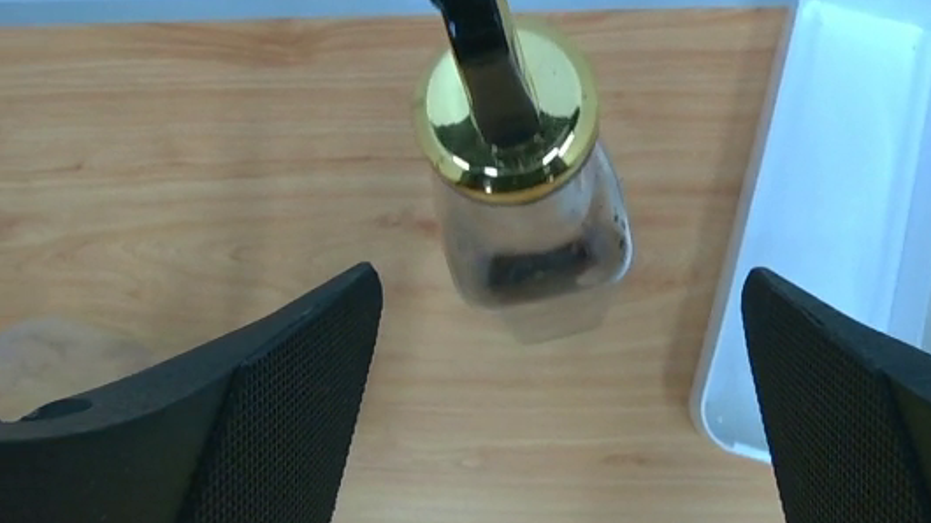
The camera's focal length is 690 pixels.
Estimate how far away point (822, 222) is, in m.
0.381
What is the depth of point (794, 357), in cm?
11.8
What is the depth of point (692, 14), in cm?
41.9
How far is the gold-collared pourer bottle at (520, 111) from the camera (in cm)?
12.6
